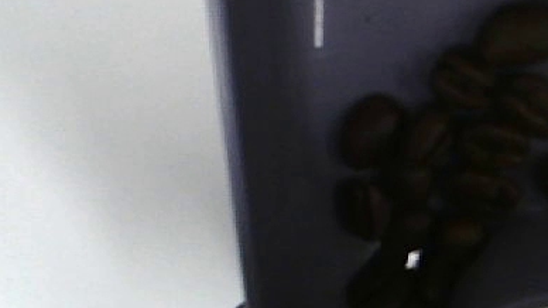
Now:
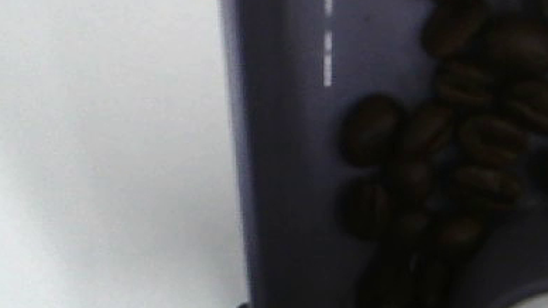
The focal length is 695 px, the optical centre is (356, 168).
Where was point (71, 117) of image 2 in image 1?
out of view
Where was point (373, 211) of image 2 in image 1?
moved
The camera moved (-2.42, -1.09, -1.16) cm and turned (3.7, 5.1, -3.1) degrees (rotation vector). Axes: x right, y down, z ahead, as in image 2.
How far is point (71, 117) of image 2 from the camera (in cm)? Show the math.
Same point in image 1: out of view, so can't triangulate
Depth by eye ≈ 14.9 cm
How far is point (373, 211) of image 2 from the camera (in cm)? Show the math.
Same point in image 1: it moved, so can't triangulate
Depth by eye ≈ 13.6 cm
